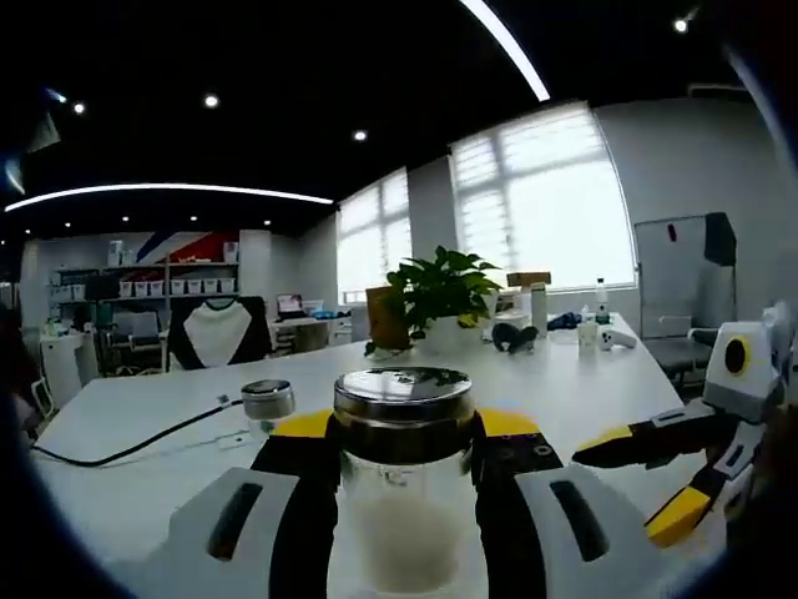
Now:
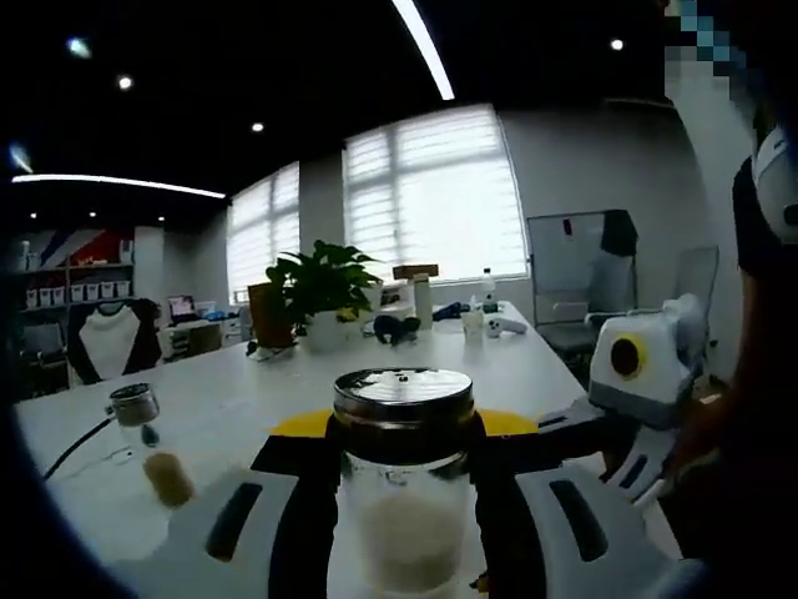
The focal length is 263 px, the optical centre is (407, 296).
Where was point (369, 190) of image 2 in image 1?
[479, 195]
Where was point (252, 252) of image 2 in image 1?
[363, 256]
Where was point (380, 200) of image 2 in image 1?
[491, 205]
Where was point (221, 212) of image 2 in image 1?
[329, 217]
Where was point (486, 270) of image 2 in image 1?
[600, 279]
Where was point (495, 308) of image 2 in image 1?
[607, 320]
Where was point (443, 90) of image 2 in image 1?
[537, 91]
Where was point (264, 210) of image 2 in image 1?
[374, 215]
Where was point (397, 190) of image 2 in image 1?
[506, 195]
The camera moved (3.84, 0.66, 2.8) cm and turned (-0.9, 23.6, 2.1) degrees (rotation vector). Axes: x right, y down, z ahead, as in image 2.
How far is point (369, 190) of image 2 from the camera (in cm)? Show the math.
Match in image 1: (479, 195)
Lens distortion: too large to triangulate
Estimated depth ~ 254.8 cm
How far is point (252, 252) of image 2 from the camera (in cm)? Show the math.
Match in image 1: (363, 256)
Lens distortion: too large to triangulate
Estimated depth ~ 326.0 cm
